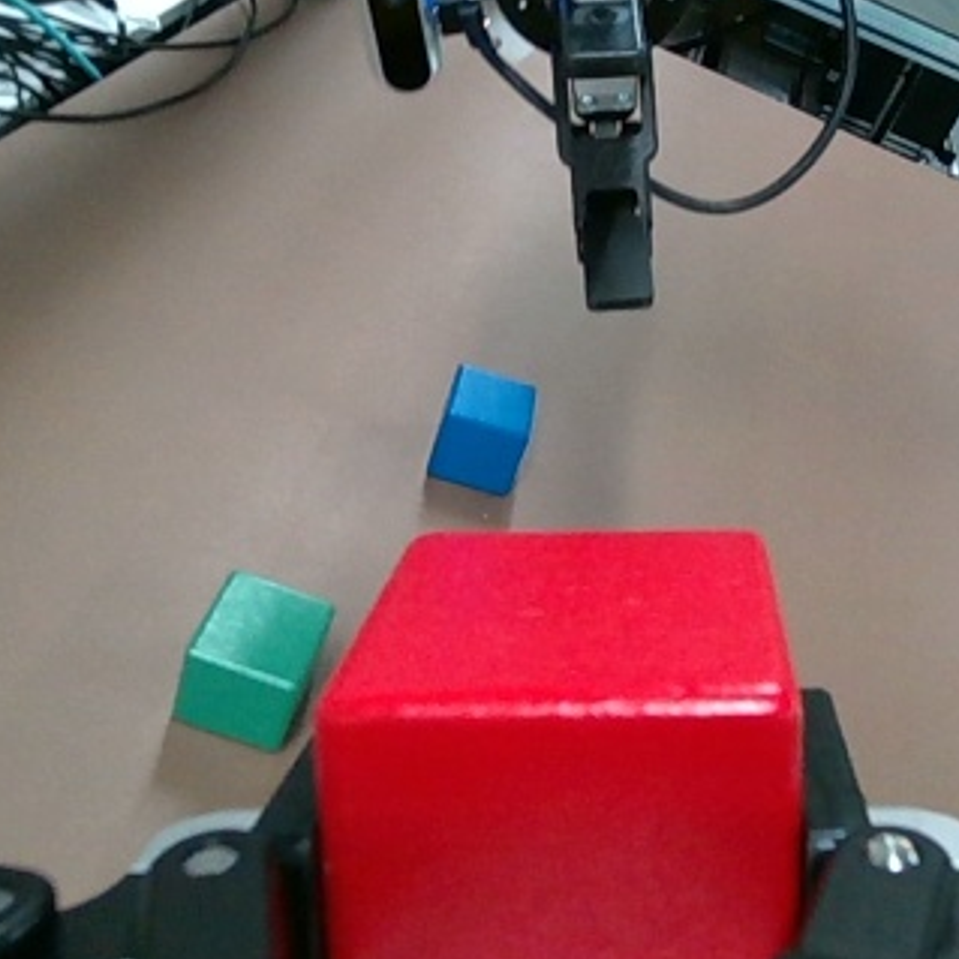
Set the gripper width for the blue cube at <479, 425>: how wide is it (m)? 0.05 metres
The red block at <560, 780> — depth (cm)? 11 centimetres
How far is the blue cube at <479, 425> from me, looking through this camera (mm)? 666 millimetres
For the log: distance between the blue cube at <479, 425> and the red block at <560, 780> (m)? 0.56 metres
